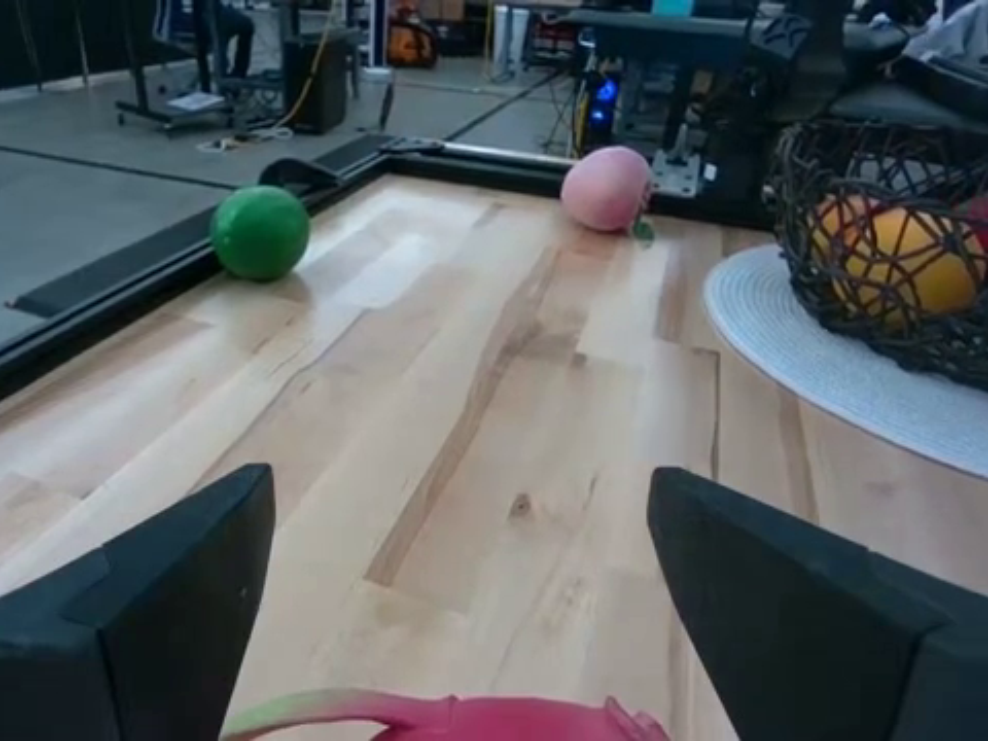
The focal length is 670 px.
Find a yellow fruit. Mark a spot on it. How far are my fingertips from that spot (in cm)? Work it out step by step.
Where the fingertips would meet: at (467, 493), depth ≈ 11.0 cm
Yellow fruit: at (914, 268), depth ≈ 40.0 cm
Forward = object depth - fingertip depth = 40.0 - 11.0 = 29.0 cm
Right of the fingertips ≈ 29.9 cm
Down from the fingertips ≈ -8.5 cm
Distance = sqrt(forward^2 + right^2 + down^2) = sqrt(29.0^2 + 29.9^2 + (-8.5)^2) = 42.5 cm
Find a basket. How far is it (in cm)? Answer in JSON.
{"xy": [914, 204], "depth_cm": 38.4}
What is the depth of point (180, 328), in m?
0.436
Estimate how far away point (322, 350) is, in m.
0.418
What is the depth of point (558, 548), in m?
0.297
